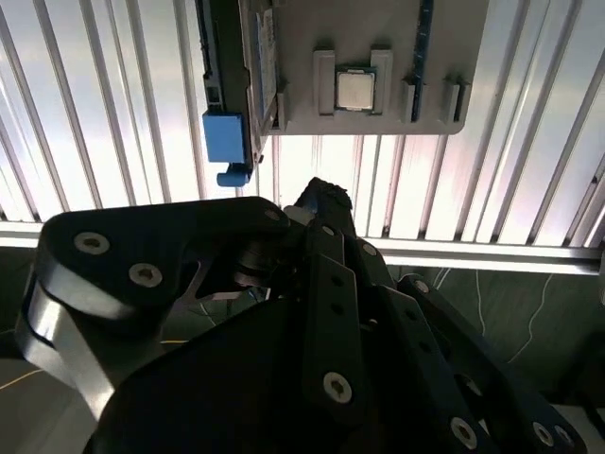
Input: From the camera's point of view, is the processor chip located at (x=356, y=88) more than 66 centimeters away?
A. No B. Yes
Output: A
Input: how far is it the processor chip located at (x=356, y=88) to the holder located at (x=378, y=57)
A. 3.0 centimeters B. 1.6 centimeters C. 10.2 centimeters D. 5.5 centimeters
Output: A
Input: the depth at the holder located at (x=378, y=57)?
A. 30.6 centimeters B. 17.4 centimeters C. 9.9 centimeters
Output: A
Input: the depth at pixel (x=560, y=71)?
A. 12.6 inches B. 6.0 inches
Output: A
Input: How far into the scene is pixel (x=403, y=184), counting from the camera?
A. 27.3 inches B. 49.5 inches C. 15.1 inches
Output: C
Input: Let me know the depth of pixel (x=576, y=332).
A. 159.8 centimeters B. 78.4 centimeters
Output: A
